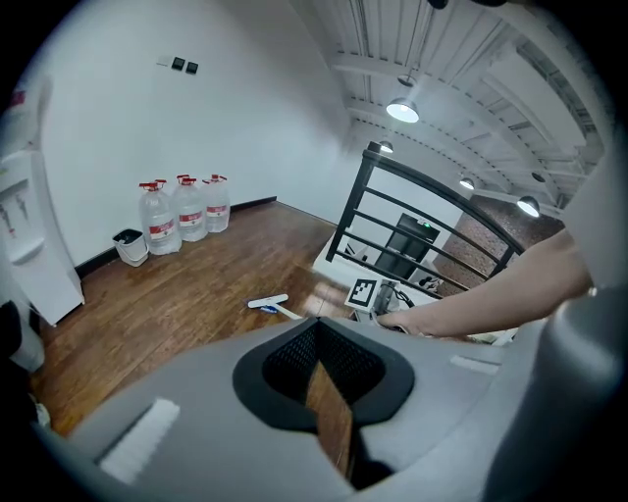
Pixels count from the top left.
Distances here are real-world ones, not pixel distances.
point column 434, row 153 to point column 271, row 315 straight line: 6.96m.
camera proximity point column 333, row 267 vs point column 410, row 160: Point column 333, row 267.
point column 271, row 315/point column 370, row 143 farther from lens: Point column 370, row 143.
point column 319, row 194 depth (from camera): 4.39m.
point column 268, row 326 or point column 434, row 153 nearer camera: Point column 268, row 326.
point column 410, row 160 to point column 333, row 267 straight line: 5.83m.
